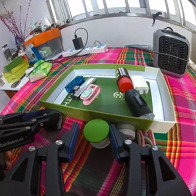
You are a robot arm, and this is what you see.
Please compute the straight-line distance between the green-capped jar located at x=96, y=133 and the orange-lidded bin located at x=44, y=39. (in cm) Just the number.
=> 65.6
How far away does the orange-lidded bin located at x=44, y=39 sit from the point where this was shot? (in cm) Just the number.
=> 45.1
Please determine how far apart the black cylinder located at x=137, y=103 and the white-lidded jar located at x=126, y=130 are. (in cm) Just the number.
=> 5.0
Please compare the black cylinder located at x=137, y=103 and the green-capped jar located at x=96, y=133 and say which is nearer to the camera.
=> green-capped jar
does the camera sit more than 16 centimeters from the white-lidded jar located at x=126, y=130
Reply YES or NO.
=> NO
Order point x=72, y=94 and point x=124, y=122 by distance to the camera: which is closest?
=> point x=124, y=122
